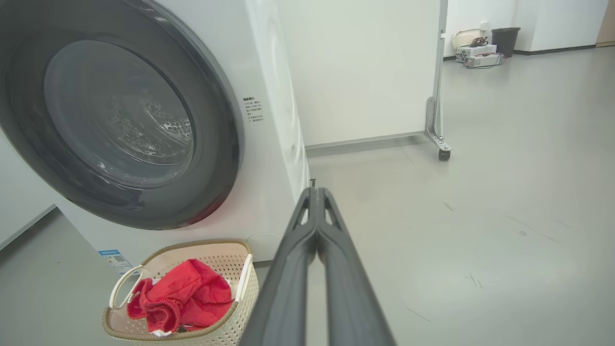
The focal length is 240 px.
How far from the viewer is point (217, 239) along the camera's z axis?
557mm

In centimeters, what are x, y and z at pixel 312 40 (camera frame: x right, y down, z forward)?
(2.0, -46.8, 83.4)

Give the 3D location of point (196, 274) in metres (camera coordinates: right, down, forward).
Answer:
(-0.209, 0.194, 0.444)

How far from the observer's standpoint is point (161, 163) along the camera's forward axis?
19.48 inches

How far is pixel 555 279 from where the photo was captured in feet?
1.49

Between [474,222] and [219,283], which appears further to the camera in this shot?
[474,222]

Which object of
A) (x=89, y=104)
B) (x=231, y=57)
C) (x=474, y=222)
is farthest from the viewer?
(x=474, y=222)

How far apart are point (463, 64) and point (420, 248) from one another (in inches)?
98.50

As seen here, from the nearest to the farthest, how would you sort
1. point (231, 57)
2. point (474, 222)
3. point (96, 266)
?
point (231, 57), point (474, 222), point (96, 266)

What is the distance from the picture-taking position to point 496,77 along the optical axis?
69.30 inches

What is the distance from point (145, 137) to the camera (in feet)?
1.56

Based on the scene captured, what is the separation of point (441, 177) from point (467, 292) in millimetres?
444

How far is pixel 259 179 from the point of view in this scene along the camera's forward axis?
0.47 m

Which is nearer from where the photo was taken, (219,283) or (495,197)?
(219,283)

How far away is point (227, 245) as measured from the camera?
0.54 m

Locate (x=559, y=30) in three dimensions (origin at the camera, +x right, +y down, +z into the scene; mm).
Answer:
(2410, -1355, 2073)

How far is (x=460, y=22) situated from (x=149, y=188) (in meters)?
3.19

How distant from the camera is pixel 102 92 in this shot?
1.393ft

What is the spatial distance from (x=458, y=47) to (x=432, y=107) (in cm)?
212.1

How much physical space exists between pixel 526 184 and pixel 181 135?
972 millimetres

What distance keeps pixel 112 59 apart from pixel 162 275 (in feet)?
1.52

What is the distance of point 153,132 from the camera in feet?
1.53

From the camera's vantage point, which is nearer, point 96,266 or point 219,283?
point 219,283
